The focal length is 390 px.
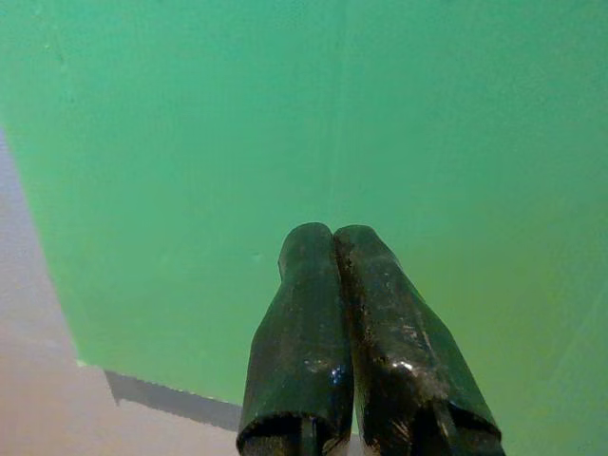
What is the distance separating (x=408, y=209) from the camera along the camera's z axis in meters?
0.187

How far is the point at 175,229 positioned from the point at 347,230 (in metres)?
0.152

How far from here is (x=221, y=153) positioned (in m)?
0.191

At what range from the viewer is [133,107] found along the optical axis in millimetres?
190

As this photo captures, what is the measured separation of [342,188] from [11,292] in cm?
29.1

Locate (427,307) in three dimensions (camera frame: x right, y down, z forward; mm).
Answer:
(21, 14, 66)

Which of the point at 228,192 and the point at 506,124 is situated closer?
the point at 506,124

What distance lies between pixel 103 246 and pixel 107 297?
0.133 feet

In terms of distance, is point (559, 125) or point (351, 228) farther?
point (559, 125)

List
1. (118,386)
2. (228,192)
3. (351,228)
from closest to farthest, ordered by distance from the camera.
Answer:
(351,228) → (228,192) → (118,386)

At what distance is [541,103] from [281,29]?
0.360 feet

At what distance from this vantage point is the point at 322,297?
0.214 feet

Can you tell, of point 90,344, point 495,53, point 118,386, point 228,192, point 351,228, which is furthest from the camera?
point 118,386

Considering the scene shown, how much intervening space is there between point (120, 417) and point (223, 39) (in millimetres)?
360

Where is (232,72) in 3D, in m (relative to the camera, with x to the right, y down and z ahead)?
(-0.032, -0.068, 0.172)

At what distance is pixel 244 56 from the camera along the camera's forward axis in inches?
6.61

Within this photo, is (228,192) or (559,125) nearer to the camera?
(559,125)

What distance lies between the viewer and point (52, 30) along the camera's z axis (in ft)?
0.591

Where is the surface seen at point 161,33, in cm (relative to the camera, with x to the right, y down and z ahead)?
(-6.4, -8.4, 17.0)

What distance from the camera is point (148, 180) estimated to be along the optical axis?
0.208 metres

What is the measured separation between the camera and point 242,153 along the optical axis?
0.189 m

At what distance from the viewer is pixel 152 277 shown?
0.780 ft

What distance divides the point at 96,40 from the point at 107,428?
362mm
